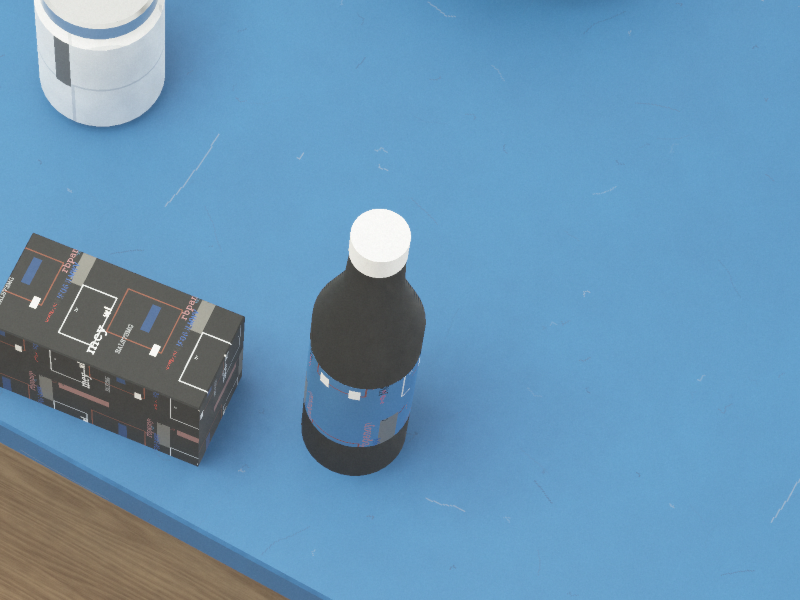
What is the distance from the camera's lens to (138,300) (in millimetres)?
1562

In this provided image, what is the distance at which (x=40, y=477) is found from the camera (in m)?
2.448

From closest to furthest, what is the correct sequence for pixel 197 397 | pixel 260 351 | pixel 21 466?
pixel 197 397 → pixel 260 351 → pixel 21 466

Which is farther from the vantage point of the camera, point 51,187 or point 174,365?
point 51,187

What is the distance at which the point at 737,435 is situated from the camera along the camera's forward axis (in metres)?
1.637

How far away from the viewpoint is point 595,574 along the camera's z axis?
1592 millimetres

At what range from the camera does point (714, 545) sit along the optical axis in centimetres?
160.5

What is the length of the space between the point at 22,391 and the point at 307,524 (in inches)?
7.01

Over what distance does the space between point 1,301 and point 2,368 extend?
0.053 metres

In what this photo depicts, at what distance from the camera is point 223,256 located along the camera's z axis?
5.465 ft

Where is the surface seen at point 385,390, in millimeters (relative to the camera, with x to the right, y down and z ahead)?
(-8, 48, 1512)

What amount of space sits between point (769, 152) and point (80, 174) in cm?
41.4

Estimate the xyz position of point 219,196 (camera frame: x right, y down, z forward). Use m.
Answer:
(-0.106, -0.061, 1.684)

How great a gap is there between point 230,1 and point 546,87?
0.657 ft

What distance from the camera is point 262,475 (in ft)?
5.265

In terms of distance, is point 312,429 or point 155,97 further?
point 155,97

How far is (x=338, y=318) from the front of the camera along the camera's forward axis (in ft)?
4.826

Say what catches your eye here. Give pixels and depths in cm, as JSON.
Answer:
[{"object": "box", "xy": [118, 349], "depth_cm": 154.8}]
